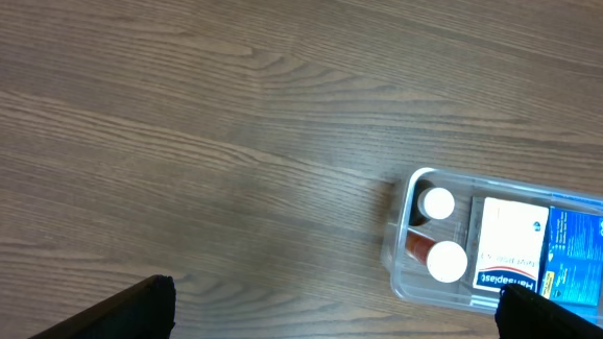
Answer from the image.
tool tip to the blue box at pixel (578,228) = 429 mm
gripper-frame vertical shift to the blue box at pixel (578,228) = down by 164 mm
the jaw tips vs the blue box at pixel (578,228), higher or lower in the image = lower
